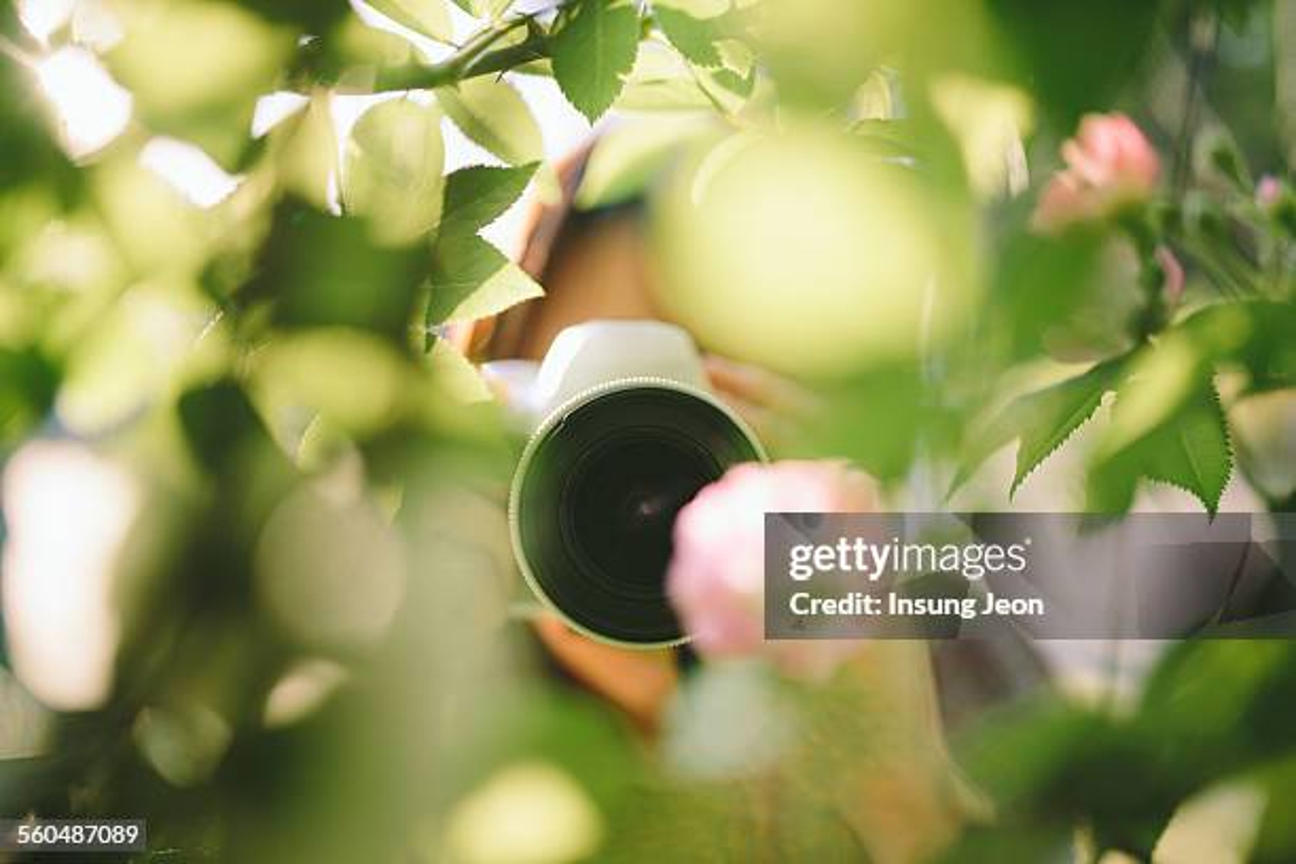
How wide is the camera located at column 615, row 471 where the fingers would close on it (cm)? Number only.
11.5
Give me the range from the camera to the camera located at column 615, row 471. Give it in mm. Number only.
638
